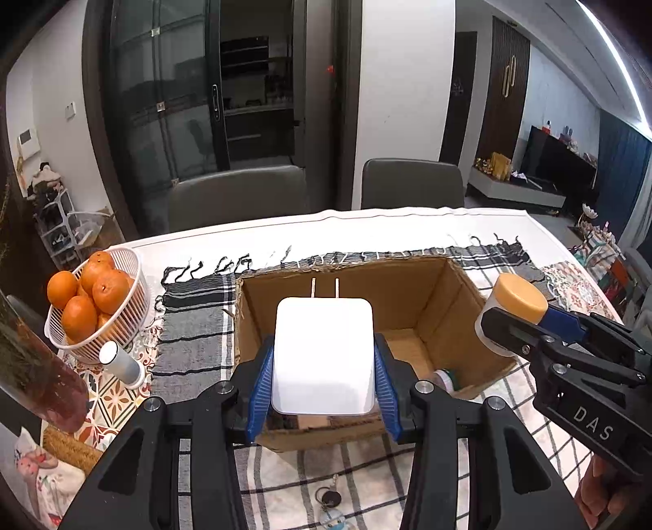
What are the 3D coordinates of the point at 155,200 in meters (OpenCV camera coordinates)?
(-1.098, -0.502, 1.324)

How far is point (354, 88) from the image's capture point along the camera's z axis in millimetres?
1024

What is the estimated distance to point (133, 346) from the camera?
1.051 ft

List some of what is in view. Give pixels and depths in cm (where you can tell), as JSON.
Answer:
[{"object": "small white cylinder", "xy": [122, 363], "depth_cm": 24.7}, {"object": "open cardboard box", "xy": [428, 298], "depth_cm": 30.5}, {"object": "white charger", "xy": [324, 355], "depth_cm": 10.2}, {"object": "keyring", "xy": [331, 498]}]

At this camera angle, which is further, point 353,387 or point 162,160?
point 162,160

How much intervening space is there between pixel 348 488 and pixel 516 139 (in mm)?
3437

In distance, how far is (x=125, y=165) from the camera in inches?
42.84

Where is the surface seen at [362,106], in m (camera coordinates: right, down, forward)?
(0.213, -0.914, 1.103)

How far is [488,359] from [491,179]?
2.57m

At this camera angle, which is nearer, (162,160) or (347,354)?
(347,354)

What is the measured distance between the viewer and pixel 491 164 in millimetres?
2029

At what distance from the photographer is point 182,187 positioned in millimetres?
529

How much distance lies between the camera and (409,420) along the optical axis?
6.4 centimetres

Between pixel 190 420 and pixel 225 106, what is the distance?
3651mm

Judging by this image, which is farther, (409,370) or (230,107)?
(230,107)

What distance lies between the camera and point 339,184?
4.864ft

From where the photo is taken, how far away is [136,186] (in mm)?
1210

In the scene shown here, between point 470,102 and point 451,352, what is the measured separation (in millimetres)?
3064
